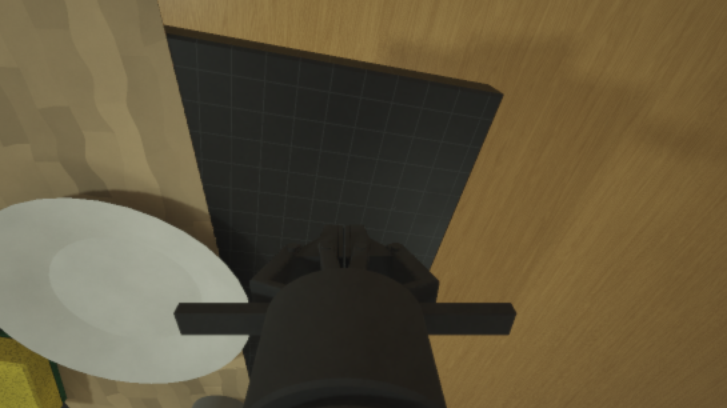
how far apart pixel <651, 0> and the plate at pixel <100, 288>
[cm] 136.7 centimeters
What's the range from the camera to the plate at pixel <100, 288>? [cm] 26.7 centimeters
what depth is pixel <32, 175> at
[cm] 21.3 centimeters
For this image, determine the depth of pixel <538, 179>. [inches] 49.3 inches
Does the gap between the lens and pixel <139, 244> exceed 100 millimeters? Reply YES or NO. YES
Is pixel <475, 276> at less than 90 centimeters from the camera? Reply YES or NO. NO
